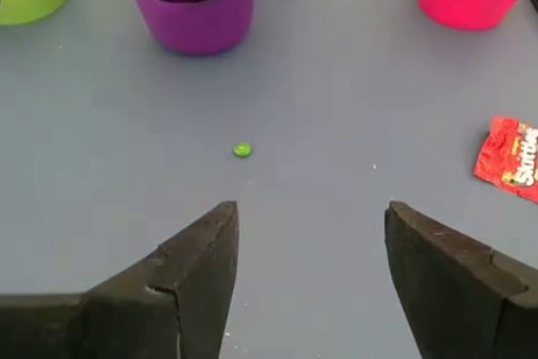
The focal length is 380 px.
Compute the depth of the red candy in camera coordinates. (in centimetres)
33.6 cm.

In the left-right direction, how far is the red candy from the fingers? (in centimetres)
Right: 21.0 cm.

